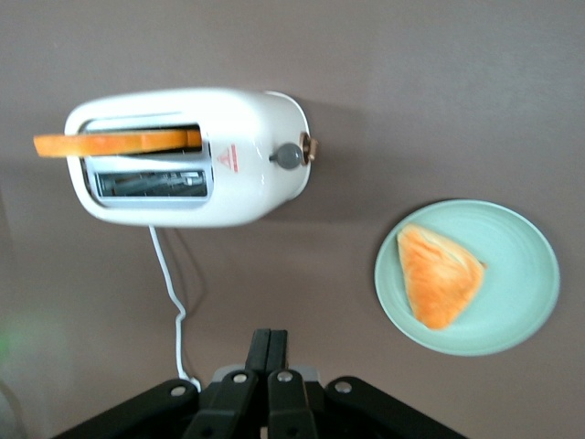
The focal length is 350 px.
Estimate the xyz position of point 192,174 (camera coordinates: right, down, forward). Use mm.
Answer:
(-100, -44, 336)

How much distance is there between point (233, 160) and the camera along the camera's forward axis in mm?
307

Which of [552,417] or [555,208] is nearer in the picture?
[555,208]

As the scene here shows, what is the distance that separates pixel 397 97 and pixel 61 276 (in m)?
0.642

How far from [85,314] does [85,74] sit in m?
0.417

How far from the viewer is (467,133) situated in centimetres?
39.4

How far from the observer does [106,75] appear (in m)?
0.507

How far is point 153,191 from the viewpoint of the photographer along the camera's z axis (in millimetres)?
358

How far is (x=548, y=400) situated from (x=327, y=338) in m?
0.288

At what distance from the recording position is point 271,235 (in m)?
0.497

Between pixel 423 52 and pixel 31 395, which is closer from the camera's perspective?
pixel 423 52

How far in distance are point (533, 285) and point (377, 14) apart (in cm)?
35.8

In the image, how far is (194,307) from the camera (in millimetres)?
569

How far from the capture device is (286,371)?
0.110 meters

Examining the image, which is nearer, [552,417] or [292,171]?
[292,171]

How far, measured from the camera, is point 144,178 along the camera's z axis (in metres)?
0.359

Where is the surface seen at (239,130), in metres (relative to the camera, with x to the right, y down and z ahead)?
(-0.048, -0.077, 0.301)

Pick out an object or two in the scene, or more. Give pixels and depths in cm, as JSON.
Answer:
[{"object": "button", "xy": [288, 155], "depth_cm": 31.1}]
